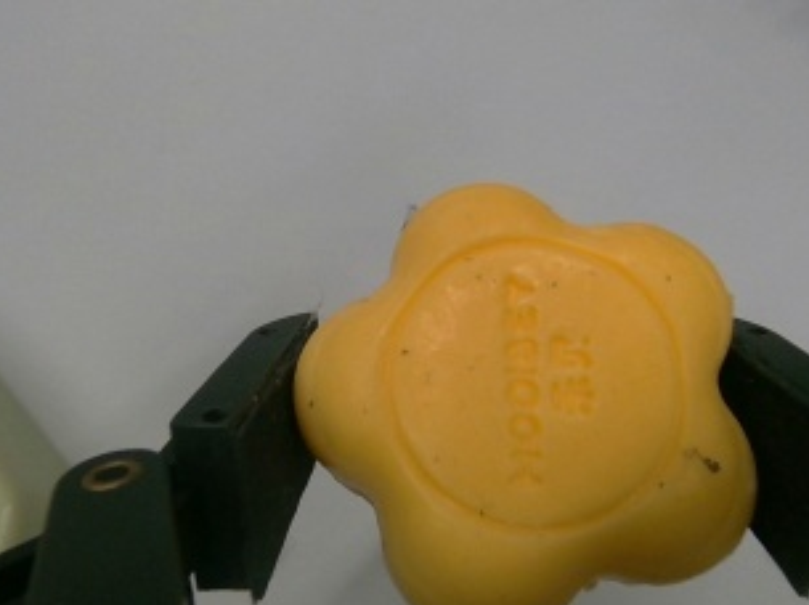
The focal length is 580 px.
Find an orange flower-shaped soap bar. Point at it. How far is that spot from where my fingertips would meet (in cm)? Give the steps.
Where the fingertips would meet: pixel (492, 357), depth ≈ 11.4 cm
Orange flower-shaped soap bar: pixel (510, 407), depth ≈ 6.3 cm
Forward = object depth − fingertip depth = 6.3 − 11.4 = -5.1 cm
Right of the fingertips ≈ -0.2 cm
Down from the fingertips ≈ 0.2 cm
Distance = √(forward² + right² + down²) = √((-5.1)² + (-0.2)² + 0.2²) = 5.1 cm
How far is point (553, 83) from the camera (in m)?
0.23
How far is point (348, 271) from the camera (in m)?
0.20
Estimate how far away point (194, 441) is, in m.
0.07
